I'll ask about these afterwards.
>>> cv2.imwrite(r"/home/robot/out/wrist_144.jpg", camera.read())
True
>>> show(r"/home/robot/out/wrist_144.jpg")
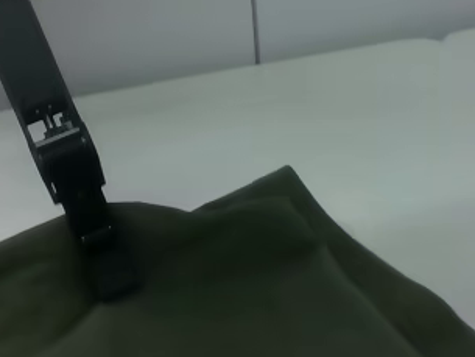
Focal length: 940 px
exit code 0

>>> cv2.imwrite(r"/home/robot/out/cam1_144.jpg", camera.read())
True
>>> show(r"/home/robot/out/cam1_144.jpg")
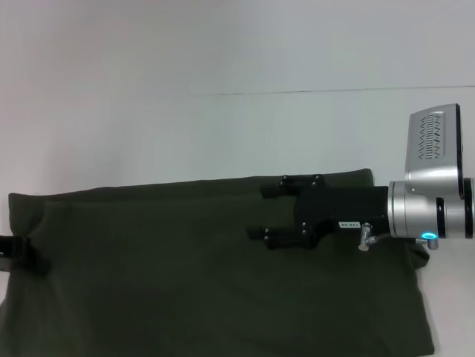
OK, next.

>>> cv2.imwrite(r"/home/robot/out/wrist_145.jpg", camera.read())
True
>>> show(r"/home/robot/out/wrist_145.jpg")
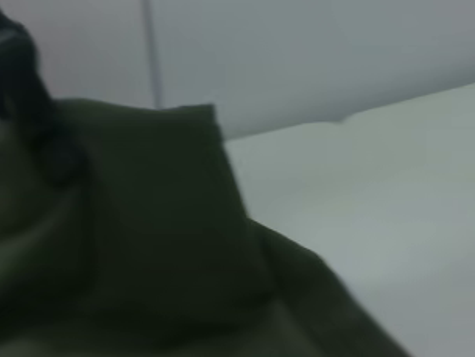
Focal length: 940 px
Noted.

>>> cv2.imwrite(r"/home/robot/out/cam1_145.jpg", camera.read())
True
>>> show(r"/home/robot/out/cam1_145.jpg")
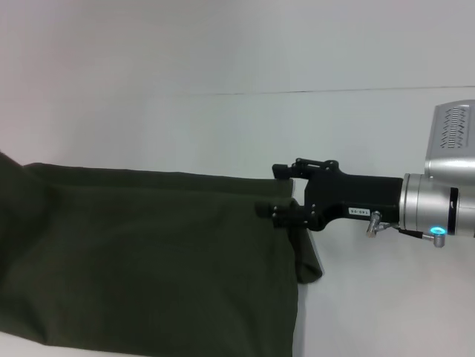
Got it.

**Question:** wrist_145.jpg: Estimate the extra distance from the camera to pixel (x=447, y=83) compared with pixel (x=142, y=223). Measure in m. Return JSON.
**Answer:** {"result_m": 0.467}

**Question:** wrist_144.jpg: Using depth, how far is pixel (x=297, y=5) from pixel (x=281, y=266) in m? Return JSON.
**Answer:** {"result_m": 0.392}

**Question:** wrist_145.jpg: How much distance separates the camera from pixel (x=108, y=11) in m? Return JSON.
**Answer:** {"result_m": 0.789}

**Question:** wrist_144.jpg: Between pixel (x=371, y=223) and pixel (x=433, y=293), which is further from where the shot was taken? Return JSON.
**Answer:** {"result": "pixel (x=371, y=223)"}

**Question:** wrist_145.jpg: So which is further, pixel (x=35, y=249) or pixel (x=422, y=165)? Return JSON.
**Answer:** {"result": "pixel (x=422, y=165)"}

